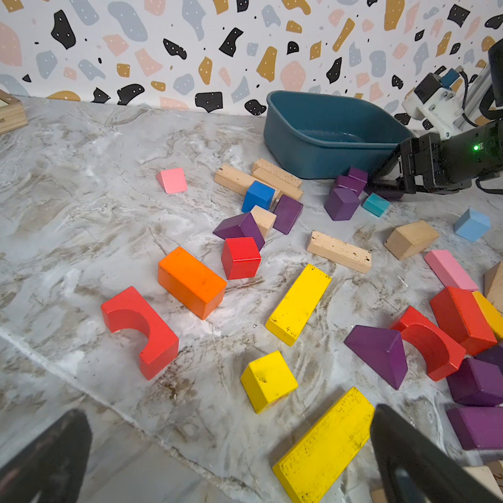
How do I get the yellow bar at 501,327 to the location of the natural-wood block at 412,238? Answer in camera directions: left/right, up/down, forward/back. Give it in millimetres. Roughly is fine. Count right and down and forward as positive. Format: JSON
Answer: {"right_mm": -67, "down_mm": -92, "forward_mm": 45}
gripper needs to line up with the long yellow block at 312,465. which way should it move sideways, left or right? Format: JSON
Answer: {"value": "right"}
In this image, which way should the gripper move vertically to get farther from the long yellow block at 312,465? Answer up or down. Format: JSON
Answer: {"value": "up"}
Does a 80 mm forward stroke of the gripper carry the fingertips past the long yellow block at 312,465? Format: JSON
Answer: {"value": true}
